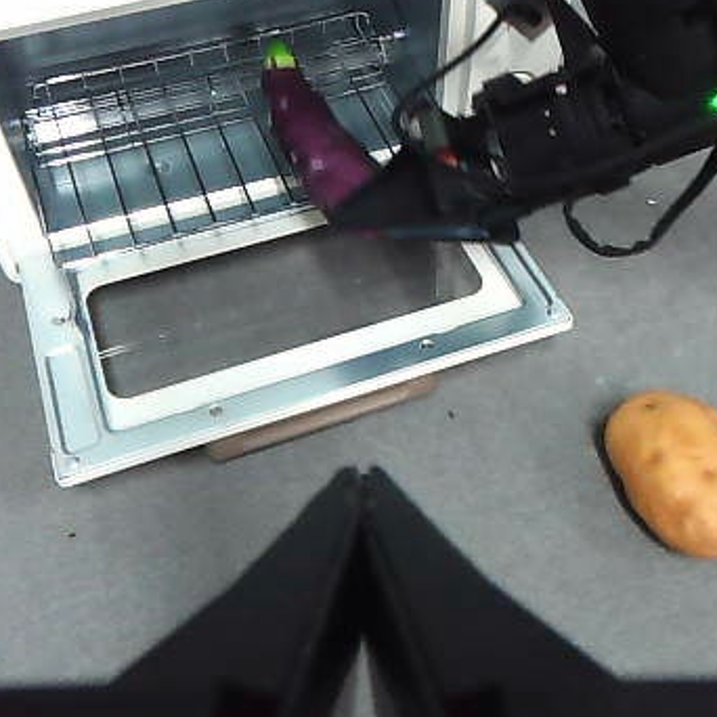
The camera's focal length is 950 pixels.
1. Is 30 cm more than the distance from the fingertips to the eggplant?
no
